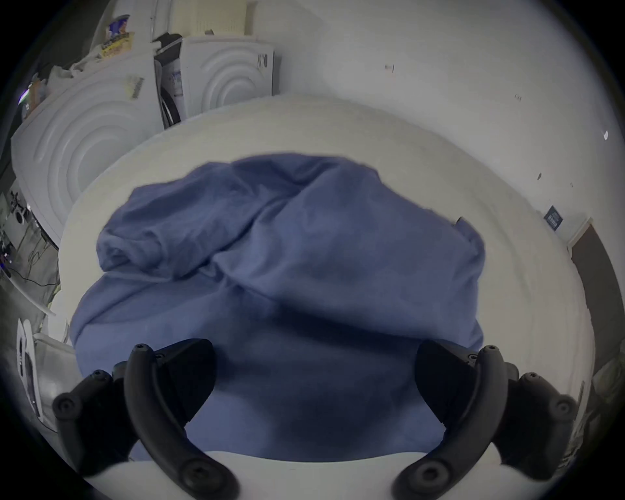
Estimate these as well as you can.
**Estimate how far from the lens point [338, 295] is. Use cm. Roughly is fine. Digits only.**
11

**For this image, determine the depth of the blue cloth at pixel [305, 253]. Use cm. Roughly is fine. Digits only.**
12

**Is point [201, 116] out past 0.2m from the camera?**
yes

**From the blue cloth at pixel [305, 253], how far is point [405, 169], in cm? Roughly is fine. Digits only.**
25

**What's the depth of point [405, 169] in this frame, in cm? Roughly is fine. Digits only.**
26

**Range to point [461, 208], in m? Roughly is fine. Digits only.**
0.23

